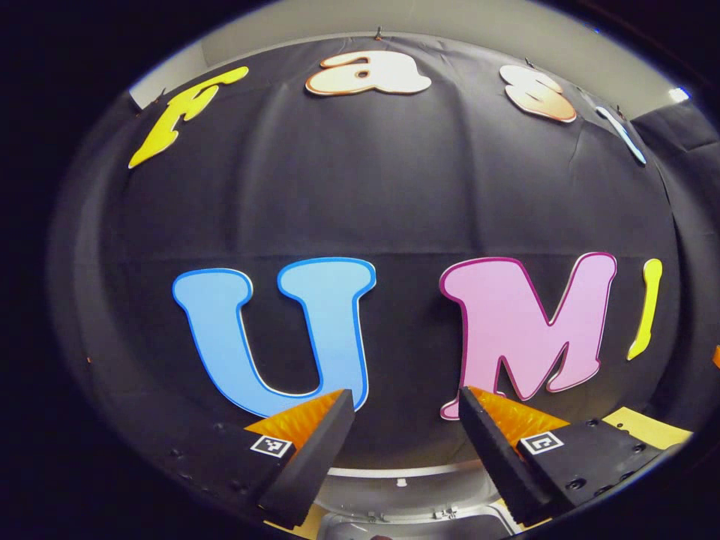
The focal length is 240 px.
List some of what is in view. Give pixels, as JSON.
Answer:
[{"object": "bin", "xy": [413, 517]}, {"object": "lid", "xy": [405, 481]}, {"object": "wooden tabletop", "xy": [649, 427]}]

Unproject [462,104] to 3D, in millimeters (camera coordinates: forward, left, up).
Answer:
(291, -155, 329)

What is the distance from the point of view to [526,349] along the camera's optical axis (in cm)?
28.4

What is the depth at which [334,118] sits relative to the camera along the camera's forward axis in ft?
1.031

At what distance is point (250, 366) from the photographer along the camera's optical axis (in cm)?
31.8

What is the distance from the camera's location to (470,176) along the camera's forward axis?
11.57 inches

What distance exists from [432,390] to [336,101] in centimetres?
55.6

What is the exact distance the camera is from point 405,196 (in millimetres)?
304

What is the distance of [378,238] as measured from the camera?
306mm

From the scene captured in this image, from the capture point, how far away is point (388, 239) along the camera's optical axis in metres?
0.305

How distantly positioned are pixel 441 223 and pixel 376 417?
351mm

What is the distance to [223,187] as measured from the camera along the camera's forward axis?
0.317m

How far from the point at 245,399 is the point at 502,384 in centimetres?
43.6

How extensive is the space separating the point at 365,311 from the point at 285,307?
0.110 metres

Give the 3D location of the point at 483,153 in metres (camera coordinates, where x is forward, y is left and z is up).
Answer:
(0.291, -0.178, 0.207)
